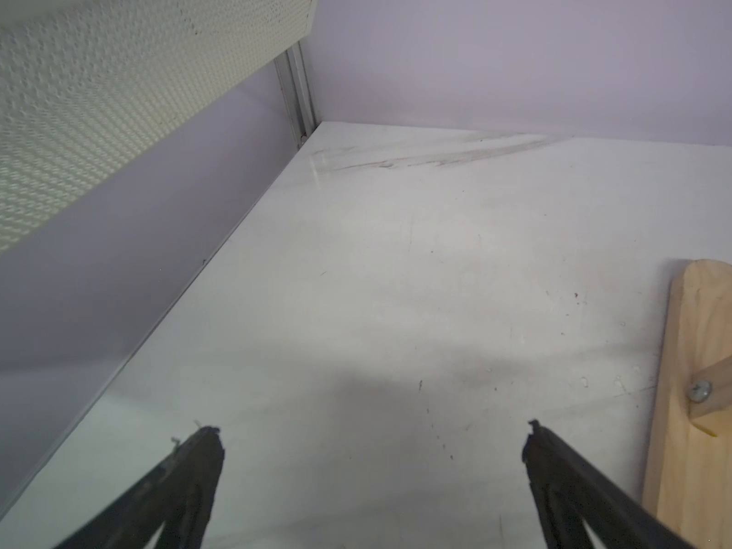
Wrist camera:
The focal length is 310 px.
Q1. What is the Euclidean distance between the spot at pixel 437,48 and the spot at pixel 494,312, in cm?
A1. Roughly 29.8 centimeters

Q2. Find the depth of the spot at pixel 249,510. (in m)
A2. Roughly 0.164 meters

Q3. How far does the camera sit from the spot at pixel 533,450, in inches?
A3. Roughly 3.7 inches

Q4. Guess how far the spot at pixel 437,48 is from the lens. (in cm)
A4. Roughly 34.6 centimeters

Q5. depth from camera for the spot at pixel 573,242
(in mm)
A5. Roughly 244 millimeters

